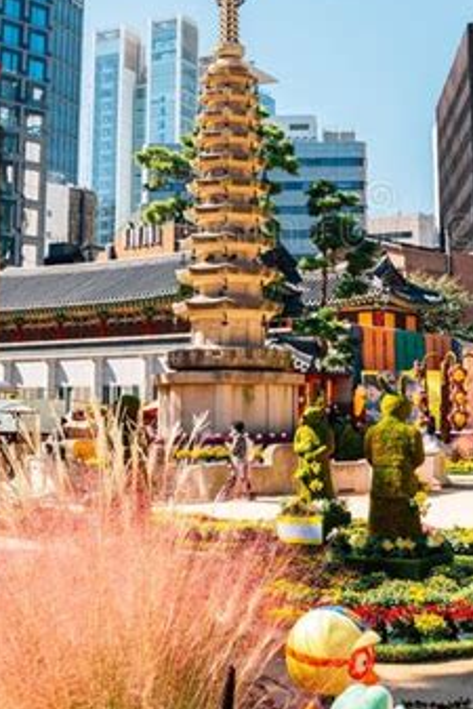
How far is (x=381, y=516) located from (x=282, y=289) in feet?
101

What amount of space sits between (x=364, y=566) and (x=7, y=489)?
8.66m

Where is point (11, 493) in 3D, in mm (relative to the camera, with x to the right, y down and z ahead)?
(-936, 568, 4707)

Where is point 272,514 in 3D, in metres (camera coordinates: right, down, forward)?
(0.65, 2.79, 19.68)

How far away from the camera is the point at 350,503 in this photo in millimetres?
22592

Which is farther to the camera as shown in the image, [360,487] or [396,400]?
[360,487]

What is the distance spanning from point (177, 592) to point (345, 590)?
7250 mm

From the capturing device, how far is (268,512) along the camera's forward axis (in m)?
20.1

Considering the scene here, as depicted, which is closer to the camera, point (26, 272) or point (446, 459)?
point (446, 459)

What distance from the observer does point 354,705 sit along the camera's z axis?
14.6ft

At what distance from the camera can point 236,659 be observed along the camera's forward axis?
4.61 metres

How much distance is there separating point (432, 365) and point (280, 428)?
385 inches

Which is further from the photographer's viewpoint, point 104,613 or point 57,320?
point 57,320

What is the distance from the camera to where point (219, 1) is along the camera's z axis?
28.3 meters

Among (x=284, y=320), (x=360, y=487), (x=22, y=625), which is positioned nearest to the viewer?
(x=22, y=625)

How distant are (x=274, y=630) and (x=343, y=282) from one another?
41094 millimetres

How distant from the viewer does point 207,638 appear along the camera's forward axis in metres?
4.50

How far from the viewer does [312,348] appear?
142ft

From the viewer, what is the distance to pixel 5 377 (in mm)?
51533

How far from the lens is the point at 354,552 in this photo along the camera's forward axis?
43.6 feet

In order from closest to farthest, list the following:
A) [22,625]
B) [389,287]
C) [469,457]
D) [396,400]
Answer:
[22,625], [396,400], [469,457], [389,287]

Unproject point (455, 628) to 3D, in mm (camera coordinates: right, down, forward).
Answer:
(1944, 2393, 9849)

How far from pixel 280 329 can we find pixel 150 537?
128 ft
